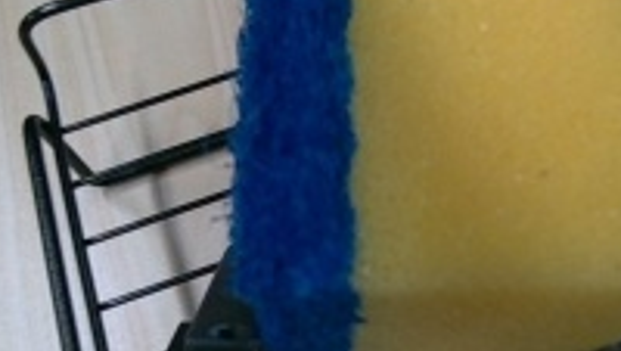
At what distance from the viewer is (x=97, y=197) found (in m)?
0.219

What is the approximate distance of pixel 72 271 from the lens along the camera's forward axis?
20.9 cm

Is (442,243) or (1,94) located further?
(1,94)

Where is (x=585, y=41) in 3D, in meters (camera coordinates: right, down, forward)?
(0.019, -0.009, 0.046)

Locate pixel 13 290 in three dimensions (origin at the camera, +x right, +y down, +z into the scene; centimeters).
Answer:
(-9.1, 3.6, 20.9)

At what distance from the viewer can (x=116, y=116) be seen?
222 mm

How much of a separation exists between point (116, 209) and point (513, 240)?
190 millimetres

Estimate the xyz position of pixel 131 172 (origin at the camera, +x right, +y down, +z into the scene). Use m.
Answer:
(-0.057, -0.001, 0.220)

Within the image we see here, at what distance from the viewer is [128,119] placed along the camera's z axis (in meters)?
0.231

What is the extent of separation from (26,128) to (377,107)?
155 millimetres

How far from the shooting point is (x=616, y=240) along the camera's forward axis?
41 mm

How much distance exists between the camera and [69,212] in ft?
0.576

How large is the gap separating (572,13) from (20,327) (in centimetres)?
19.7

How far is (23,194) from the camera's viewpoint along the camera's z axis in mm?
224

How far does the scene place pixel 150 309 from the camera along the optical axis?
0.657ft

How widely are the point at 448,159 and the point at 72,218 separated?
149 millimetres

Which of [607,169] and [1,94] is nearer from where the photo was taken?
[607,169]

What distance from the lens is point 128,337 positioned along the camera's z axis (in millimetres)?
197

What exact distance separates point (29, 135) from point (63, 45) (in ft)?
0.268
